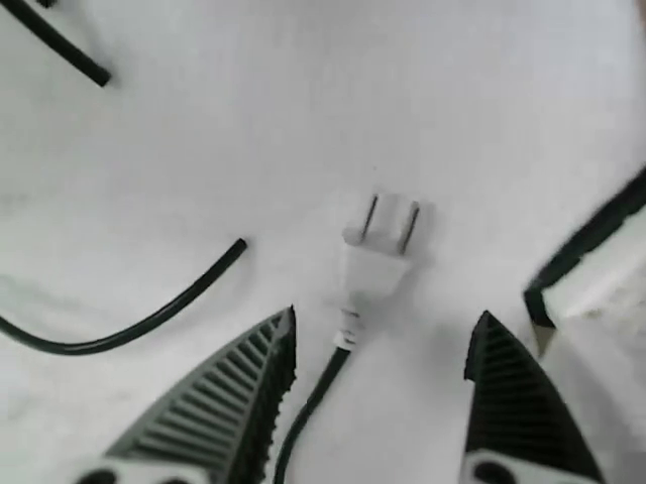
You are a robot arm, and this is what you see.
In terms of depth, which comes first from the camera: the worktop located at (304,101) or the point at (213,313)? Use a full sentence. Of the worktop located at (304,101) and the point at (213,313), the lower depth value goes to the worktop located at (304,101).
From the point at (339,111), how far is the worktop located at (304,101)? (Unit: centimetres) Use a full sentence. Taking depth into account, the point at (339,111) and the worktop located at (304,101) are 1.0 cm apart.
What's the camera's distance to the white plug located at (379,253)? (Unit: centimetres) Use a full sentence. The white plug located at (379,253) appears at a camera distance of 14.6 cm.
